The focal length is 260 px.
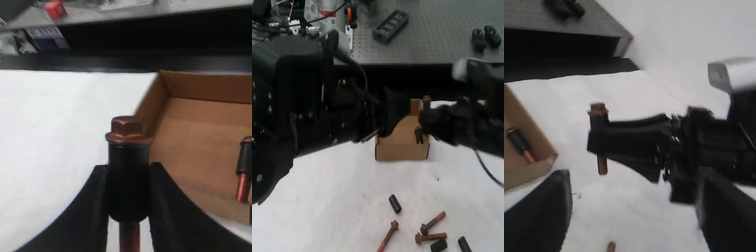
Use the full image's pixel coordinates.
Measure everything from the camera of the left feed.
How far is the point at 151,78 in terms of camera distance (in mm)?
399

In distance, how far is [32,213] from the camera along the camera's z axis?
0.308 meters

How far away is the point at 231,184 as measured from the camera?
26.1 cm

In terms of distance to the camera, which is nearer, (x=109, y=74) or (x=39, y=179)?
(x=39, y=179)

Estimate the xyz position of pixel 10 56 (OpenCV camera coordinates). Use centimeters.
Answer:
(-28.1, -16.8, 62.5)

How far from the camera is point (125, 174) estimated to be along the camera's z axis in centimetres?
10.5

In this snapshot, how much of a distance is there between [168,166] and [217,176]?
0.054m

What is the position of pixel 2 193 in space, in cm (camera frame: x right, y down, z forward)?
(-16.0, 8.8, 34.2)

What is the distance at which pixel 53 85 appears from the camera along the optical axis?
0.473 metres

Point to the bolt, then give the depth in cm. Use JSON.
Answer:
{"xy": [128, 130], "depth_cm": 10.4}

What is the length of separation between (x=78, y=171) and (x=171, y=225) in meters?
0.256

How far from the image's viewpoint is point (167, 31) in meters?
0.451

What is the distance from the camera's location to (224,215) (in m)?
0.242

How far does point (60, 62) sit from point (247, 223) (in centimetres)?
43.9

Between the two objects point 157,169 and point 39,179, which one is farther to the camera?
point 39,179

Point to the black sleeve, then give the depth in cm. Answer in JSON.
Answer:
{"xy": [128, 193], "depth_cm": 10.7}

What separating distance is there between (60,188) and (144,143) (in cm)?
24.2

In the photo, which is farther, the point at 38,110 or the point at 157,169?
the point at 38,110

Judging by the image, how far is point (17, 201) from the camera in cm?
32.6
